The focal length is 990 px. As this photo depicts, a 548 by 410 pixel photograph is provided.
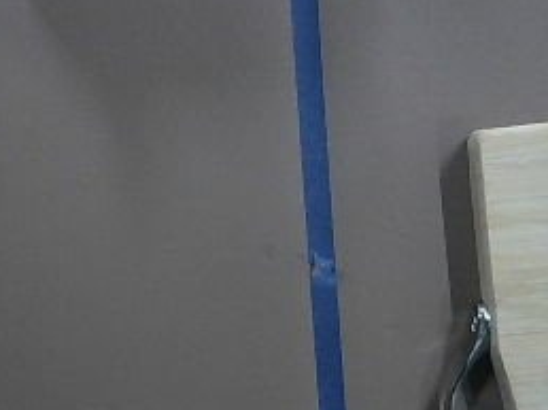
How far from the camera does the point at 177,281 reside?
14.45 inches

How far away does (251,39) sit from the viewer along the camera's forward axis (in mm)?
365

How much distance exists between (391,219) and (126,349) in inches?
4.32

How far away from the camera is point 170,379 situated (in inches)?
14.48

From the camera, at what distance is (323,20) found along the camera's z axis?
365 millimetres

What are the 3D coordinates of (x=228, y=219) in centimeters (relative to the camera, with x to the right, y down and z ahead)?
(-1.7, 0.6, 36.6)

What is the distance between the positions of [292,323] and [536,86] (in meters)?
0.126

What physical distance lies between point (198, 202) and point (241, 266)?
2.8 centimetres

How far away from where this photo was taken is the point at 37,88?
366 millimetres

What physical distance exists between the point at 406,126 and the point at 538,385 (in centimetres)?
10.5

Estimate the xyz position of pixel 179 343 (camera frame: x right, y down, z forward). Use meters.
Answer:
(-0.035, 0.051, 0.367)

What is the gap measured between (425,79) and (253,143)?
6.8 centimetres

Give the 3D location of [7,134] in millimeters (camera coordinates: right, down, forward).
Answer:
(-98, -26, 366)

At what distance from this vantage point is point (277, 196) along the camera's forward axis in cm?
36.6

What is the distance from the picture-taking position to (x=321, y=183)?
1.201 ft

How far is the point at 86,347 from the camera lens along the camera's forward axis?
1.206ft

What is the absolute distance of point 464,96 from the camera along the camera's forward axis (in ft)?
1.197

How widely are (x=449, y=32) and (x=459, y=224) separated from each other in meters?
0.071
